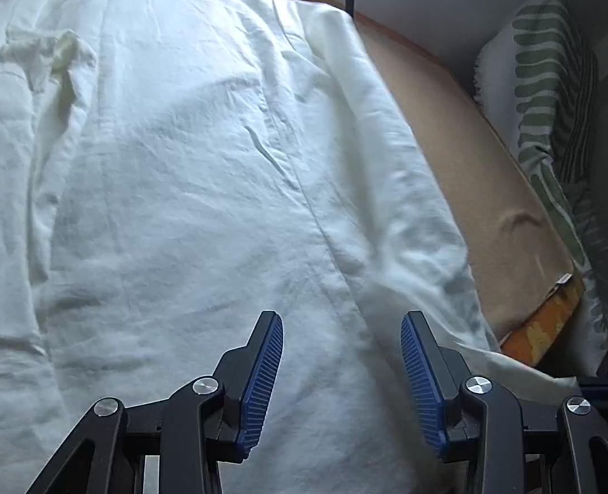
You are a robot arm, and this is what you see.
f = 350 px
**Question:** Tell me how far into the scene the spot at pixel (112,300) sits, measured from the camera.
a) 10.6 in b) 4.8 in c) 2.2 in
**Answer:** b

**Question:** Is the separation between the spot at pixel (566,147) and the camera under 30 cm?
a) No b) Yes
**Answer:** a

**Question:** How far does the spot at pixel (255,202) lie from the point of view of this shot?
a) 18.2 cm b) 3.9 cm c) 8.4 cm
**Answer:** a

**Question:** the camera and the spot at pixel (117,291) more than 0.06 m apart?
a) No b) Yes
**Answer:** b

